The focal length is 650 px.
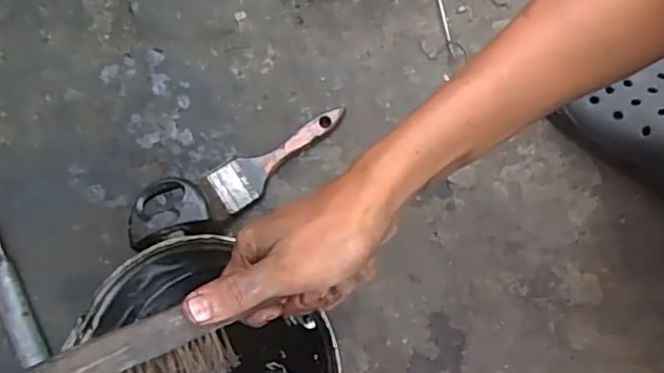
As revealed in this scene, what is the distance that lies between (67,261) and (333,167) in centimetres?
27.8

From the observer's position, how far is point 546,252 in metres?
0.634

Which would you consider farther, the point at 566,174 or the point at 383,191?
the point at 566,174

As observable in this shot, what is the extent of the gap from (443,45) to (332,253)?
0.391 m

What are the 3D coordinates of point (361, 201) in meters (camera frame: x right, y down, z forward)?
(0.016, 0.008, 0.357)

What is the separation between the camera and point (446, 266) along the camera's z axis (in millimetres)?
633

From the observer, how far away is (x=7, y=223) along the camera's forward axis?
64.0cm

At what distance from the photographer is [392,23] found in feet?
2.250

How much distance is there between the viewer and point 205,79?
67.2cm

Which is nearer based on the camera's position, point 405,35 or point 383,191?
point 383,191

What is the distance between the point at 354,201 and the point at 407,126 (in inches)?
2.06

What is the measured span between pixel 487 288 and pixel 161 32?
1.389 feet

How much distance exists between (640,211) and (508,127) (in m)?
0.330

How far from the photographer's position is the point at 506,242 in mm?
638

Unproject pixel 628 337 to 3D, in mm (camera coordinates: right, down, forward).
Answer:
(283, 144, 620)

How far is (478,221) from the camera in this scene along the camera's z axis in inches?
25.26

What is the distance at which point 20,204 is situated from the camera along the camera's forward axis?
25.36 inches

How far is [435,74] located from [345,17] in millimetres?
115

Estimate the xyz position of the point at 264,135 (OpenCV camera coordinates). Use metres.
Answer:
(-0.068, -0.052, 0.658)

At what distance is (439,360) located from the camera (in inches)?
24.37
